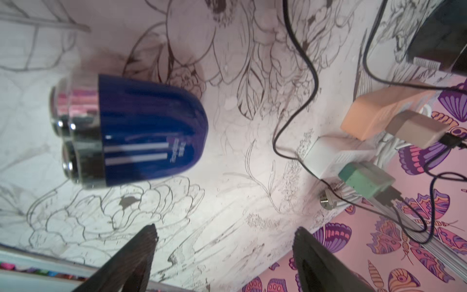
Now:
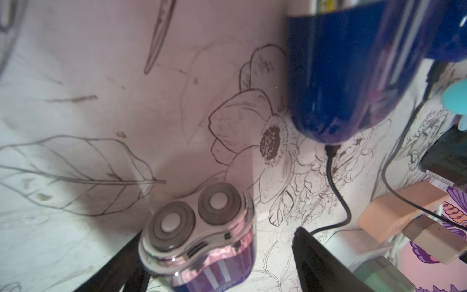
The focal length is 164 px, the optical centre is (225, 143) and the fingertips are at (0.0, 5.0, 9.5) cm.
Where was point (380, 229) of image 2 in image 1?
[362, 126]
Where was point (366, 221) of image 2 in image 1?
[349, 122]
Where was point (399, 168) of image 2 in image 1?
[384, 56]
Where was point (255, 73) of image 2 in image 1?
out of view
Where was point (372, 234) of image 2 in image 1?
[354, 134]
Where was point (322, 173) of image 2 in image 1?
[290, 48]
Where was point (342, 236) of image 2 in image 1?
[326, 141]
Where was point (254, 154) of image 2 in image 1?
[195, 1]
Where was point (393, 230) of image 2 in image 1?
[375, 124]
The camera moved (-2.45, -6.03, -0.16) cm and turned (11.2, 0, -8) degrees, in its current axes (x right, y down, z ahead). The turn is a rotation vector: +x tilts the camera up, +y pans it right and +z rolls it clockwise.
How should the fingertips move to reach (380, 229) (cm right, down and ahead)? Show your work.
In image 1: (362, 126)
Lens distortion: small, but non-square pixels can throw off triangulation
Estimated depth ≈ 21.4 cm
Right of the camera ≈ 20.3 cm
Down from the camera ≈ 10.6 cm
From the fingertips = (right, down, depth) - fingertips = (20.3, 10.6, 21.4) - (0.0, 5.0, 9.5) = (20.3, 5.6, 11.9) cm
Would closing now pinch that exact spot? no
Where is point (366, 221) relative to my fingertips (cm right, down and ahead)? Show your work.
In image 1: (349, 122)
Lens distortion: small, but non-square pixels can throw off triangulation
Estimated depth ≈ 22.8 cm
Right of the camera ≈ 19.6 cm
Down from the camera ≈ 10.2 cm
From the fingertips = (right, down, depth) - fingertips = (19.6, 10.2, 22.8) - (0.0, 5.0, 9.5) = (19.6, 5.2, 13.3) cm
Would closing now pinch that exact spot? no
